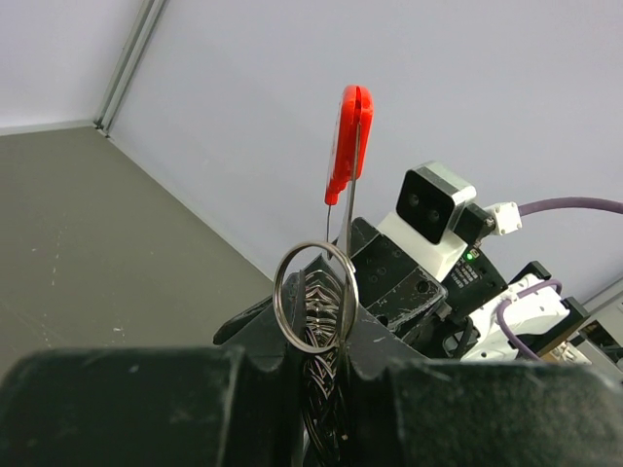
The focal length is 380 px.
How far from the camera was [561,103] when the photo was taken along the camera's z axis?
63.3cm

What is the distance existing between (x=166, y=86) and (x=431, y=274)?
2.525ft

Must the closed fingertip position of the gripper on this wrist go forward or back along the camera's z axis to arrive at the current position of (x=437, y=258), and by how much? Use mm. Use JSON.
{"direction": "forward", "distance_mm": 101}

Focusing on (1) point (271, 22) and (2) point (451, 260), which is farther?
(1) point (271, 22)

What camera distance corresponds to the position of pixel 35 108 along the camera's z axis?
70.6cm

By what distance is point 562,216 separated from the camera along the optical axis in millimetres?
698

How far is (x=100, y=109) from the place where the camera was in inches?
33.63

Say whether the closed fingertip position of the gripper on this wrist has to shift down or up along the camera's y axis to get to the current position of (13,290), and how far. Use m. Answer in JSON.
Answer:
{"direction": "down", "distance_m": 0.053}

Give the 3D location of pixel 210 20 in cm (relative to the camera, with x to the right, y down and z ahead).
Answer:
(-20.8, -41.9, 74.0)

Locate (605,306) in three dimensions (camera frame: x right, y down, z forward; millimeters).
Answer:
(547, 138, 711)

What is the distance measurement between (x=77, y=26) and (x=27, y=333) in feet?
1.75

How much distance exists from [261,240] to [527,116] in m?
0.58

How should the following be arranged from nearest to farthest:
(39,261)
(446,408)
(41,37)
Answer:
(446,408)
(39,261)
(41,37)

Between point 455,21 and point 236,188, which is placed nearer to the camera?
point 455,21

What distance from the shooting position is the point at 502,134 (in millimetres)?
671

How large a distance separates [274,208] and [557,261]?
0.57m

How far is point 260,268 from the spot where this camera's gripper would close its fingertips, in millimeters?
700

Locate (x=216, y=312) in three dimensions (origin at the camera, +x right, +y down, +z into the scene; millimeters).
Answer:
(-174, 137, 663)

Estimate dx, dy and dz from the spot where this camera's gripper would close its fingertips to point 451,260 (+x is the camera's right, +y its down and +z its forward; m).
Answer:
(0.088, -0.002, 0.103)

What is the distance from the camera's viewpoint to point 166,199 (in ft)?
2.62

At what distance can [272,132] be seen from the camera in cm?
78.1

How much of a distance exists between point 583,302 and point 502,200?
264mm

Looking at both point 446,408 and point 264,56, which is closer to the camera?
point 446,408

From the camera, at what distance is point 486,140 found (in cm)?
68.1

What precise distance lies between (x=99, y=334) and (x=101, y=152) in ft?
1.43

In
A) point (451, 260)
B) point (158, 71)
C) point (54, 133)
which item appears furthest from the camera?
point (158, 71)

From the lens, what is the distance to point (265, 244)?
0.87 m
